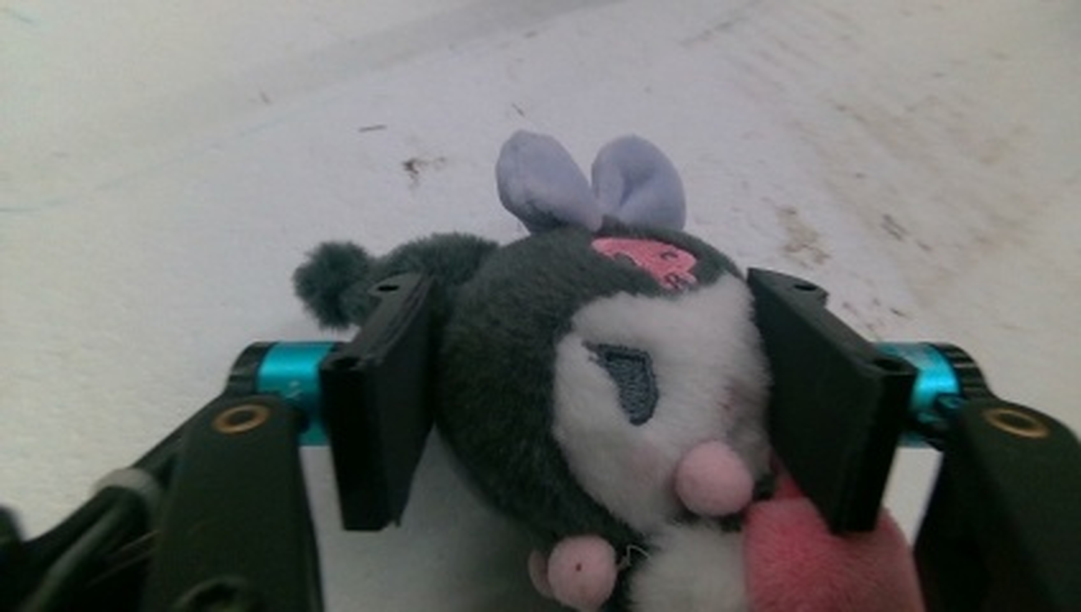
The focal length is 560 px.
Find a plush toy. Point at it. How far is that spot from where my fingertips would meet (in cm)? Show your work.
Where the fingertips would meet: at (587, 342), depth: about 11.4 cm
Plush toy: at (602, 368), depth: about 8.5 cm
Ahead = object depth - fingertip depth = 8.5 - 11.4 = -2.9 cm
Right of the fingertips: about 0.0 cm
Down from the fingertips: about 0.2 cm
Total distance = sqrt(ahead^2 + right^2 + down^2) = sqrt((-2.9)^2 + 0.0^2 + 0.2^2) = 2.9 cm
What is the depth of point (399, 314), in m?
0.09
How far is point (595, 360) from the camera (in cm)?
8.6
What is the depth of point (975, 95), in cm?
19.8
